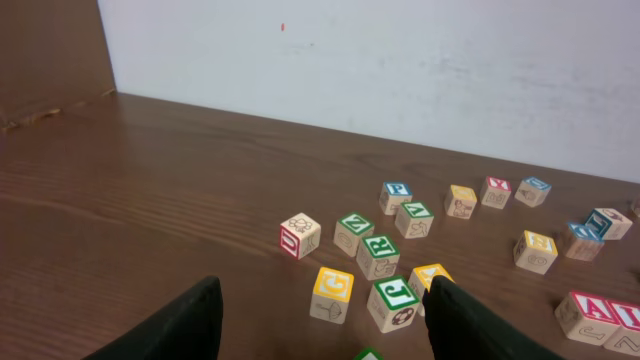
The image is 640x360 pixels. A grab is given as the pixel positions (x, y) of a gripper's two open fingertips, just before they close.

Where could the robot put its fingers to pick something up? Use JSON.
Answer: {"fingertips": [[364, 292], [420, 323]]}

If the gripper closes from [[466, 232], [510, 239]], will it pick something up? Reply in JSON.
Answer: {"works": false, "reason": "misses"}

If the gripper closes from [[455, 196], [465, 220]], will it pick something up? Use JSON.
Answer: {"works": true}

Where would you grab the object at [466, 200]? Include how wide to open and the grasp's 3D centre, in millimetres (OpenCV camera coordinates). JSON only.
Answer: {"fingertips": [[437, 203], [477, 211]], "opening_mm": 52, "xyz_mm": [177, 35, 426]}

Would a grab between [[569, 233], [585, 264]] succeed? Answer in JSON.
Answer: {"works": true}

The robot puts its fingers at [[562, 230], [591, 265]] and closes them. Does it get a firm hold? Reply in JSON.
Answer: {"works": true}

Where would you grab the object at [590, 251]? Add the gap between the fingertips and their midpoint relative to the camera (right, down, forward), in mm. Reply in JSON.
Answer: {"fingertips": [[556, 231], [597, 264]], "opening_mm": 55, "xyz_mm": [301, 79, 382]}

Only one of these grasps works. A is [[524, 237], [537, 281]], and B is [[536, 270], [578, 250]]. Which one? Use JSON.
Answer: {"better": "A", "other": "slips"}

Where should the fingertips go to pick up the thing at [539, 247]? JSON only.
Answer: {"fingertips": [[505, 249], [556, 266]]}

